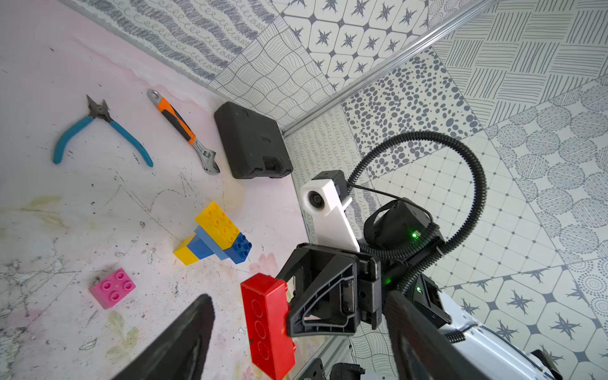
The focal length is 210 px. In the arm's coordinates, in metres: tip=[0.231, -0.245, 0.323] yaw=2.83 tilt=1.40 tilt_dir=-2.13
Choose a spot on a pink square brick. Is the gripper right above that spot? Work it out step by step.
Pink square brick: at (112, 288)
Where the gripper would land: (60, 371)
Gap right in the picture ≈ -0.003 m
Gap up in the picture ≈ 0.074 m
Picture right, in the arm's axes = (cos(yaw), sin(yaw)) = (cos(2.83), sin(2.83)) = (-0.952, 0.307)
Picture up, in the arm's axes = (-sin(yaw), cos(yaw)) = (-0.307, -0.952)
Move = gap right × picture right + gap up × picture up = -0.003 × (-0.952, 0.307) + 0.074 × (-0.307, -0.952) = (-0.020, -0.071) m
Goal = tip + move = (0.231, -0.245) + (-0.020, -0.071) = (0.211, -0.316) m
Distance to move = √((-0.020)² + (-0.071)²) = 0.074 m
Lined up (within 0.02 m)? 0.074 ≥ 0.02, so no
